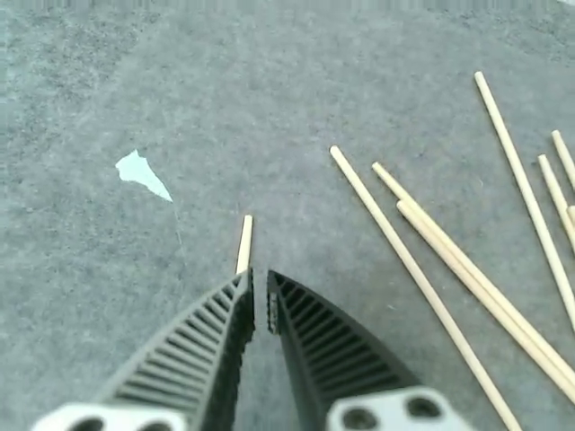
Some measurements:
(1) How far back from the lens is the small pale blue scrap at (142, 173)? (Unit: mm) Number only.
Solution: 226
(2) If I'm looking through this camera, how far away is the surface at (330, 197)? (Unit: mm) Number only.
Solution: 238
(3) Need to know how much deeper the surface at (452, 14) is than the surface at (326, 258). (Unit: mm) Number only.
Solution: 108
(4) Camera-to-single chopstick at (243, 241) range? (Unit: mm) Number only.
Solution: 217
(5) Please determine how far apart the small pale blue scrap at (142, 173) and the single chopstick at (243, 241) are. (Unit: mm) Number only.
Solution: 69
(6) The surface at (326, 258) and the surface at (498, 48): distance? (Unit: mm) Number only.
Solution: 235
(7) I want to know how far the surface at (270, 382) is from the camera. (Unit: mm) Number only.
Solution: 190
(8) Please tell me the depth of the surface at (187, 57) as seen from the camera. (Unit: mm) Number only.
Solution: 268
